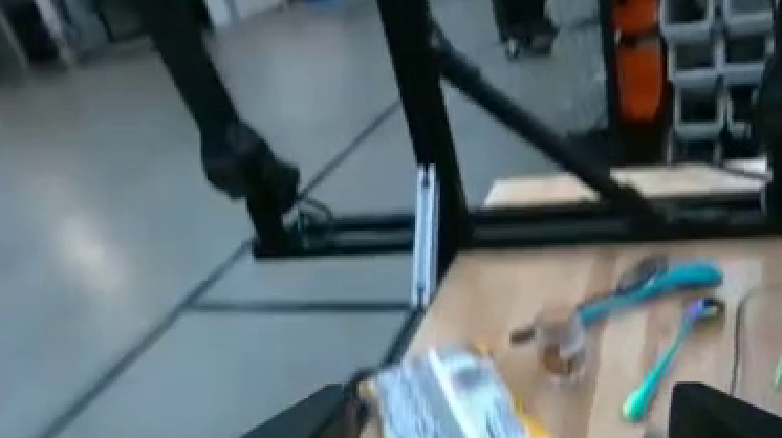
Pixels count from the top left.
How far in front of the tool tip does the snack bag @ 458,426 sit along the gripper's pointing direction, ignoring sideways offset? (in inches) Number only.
13.1
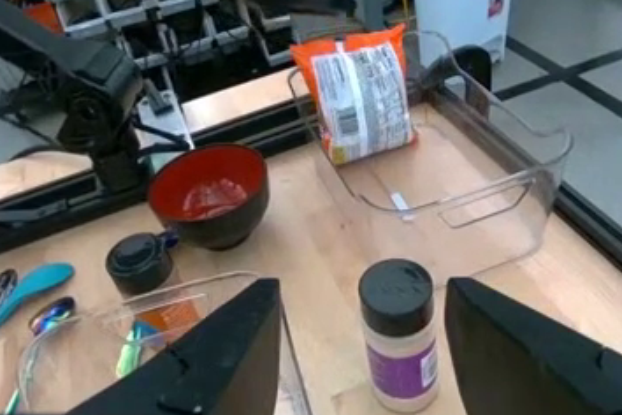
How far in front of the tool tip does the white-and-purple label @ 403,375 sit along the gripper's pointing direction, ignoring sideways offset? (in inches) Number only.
8.1
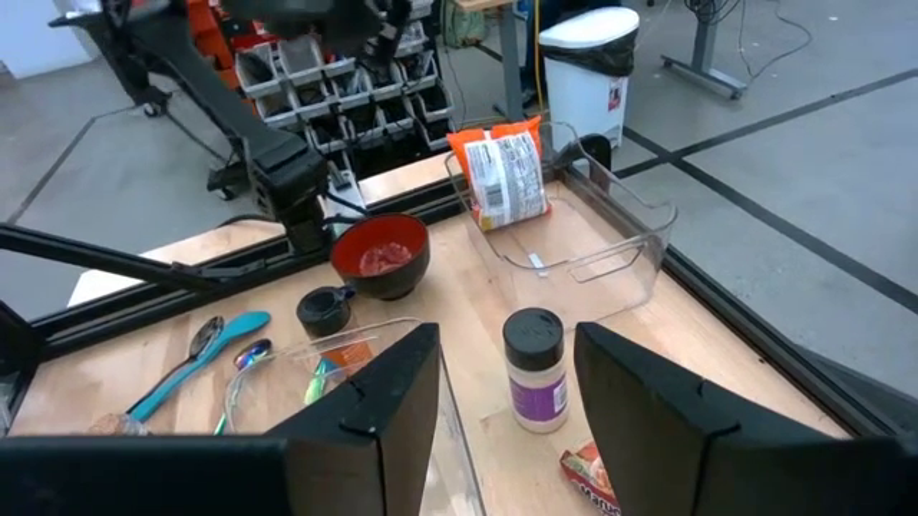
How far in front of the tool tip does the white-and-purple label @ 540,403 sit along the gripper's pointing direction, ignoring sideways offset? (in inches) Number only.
8.1
